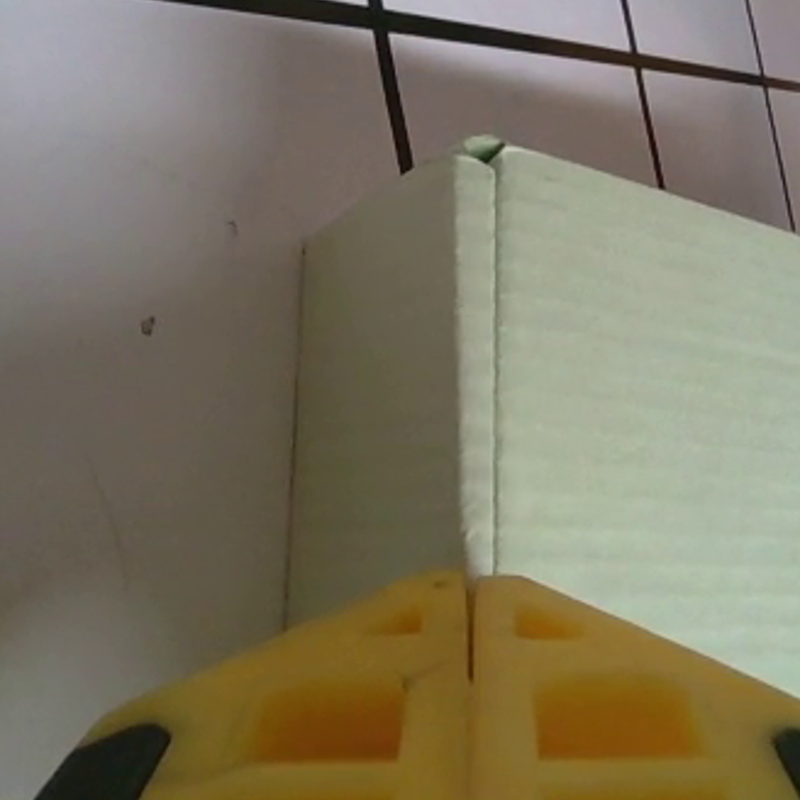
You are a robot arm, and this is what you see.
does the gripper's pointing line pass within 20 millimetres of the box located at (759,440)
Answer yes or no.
No
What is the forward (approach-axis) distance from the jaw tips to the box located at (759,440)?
Roughly 3.6 centimetres
